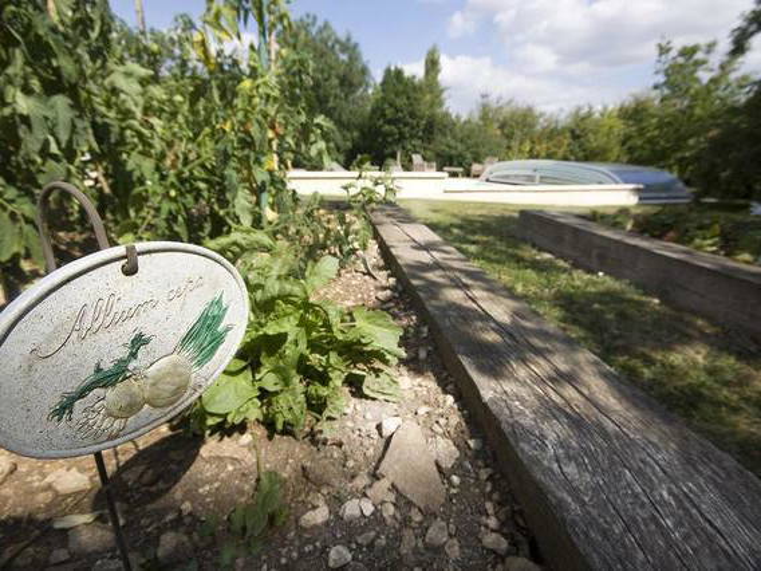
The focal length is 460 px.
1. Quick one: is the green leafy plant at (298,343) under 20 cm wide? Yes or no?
no
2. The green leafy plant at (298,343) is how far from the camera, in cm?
Estimated at 72.9 cm.
